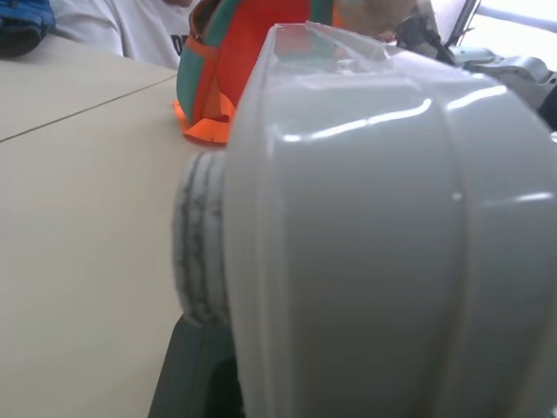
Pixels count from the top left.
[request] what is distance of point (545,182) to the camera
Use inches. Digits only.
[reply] 2.1
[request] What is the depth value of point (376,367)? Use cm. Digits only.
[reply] 5.2
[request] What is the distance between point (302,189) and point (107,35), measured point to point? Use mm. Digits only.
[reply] 980
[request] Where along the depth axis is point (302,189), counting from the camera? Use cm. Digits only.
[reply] 5.3
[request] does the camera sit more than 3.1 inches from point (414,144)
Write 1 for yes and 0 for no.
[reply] 0
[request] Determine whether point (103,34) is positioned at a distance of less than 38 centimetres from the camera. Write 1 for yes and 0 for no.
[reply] 0
